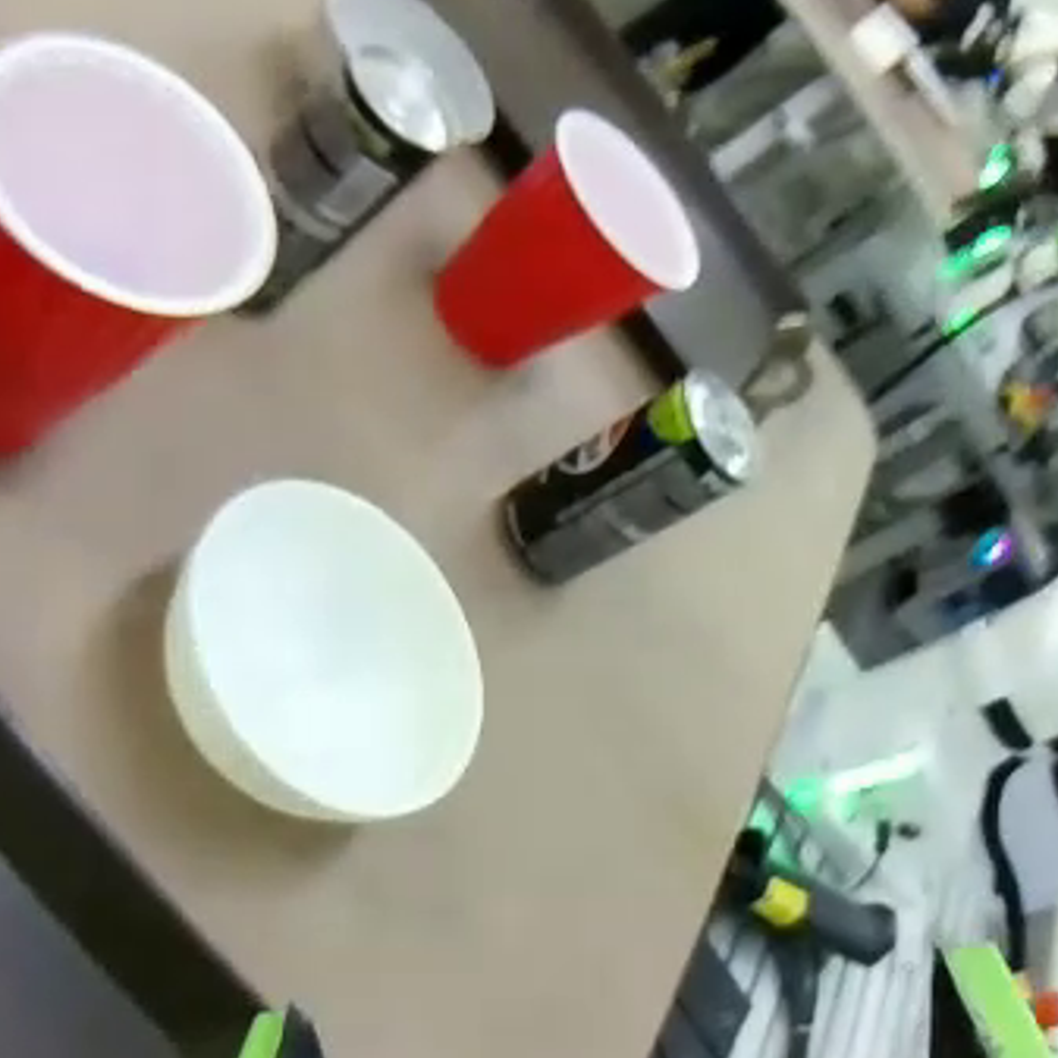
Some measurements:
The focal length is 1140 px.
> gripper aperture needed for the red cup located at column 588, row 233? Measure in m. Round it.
Edge to edge, the red cup located at column 588, row 233 spans 0.07 m.
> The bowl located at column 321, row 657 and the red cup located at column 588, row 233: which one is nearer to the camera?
In the depth comparison of the bowl located at column 321, row 657 and the red cup located at column 588, row 233, the closer one is the bowl.
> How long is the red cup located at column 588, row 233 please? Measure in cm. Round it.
The longest measurement of the red cup located at column 588, row 233 is around 12 cm.
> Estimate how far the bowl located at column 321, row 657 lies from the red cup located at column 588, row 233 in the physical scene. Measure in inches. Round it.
A straight line from the red cup located at column 588, row 233 to the bowl located at column 321, row 657 would be 8 in long.
